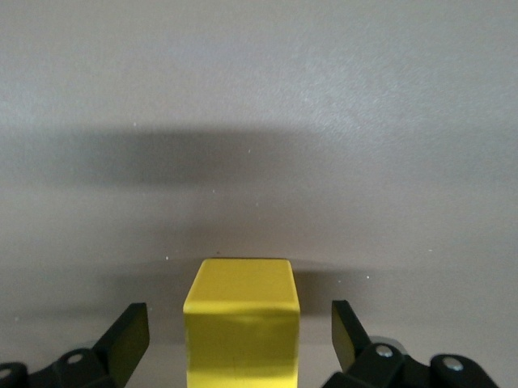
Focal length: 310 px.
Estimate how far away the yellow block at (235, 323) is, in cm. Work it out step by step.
Physical size ≈ 4.7 cm
Endpoints: (185, 323), (299, 323)
Size in pixels = 299 - 185 = 114 px
Depth = focal length * physical size / size in pixels = 310 * 4.7 / 114 = 12.8 cm
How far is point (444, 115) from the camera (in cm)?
16.0
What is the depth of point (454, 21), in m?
0.151
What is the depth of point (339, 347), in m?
0.135
